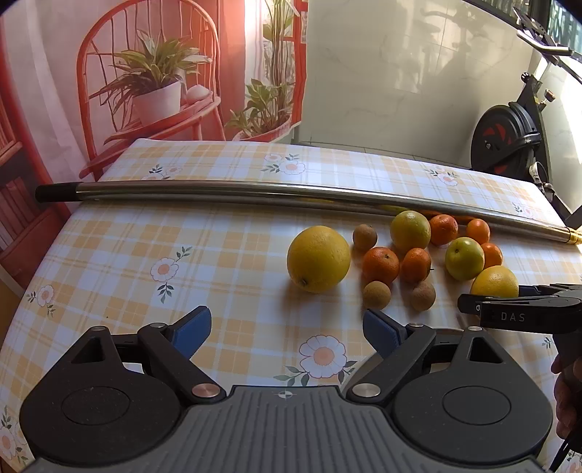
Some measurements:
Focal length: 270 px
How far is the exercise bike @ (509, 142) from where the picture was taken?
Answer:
83.2 centimeters
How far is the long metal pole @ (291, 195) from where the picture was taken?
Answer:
31.3 centimeters
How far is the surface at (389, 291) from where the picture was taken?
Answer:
23.2 centimeters
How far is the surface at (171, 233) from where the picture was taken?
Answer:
29.6 centimeters
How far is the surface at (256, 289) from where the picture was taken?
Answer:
25.3 centimeters
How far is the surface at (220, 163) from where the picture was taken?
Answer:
39.5 centimeters
